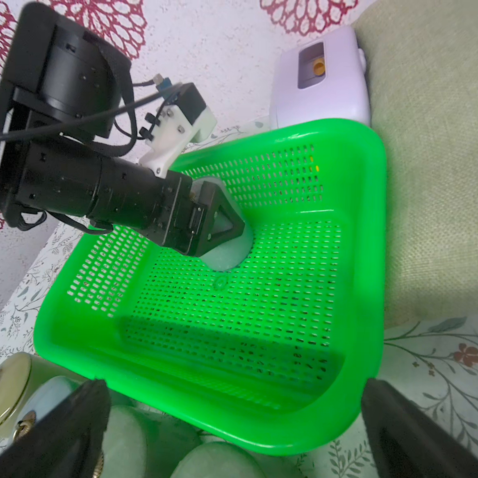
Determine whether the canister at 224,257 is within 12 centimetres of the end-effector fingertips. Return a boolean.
false

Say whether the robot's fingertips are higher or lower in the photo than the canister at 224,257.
lower

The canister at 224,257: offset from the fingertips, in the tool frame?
1.5 centimetres to the left, 8.3 centimetres down, 23.8 centimetres forward

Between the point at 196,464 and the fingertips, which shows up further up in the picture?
the fingertips

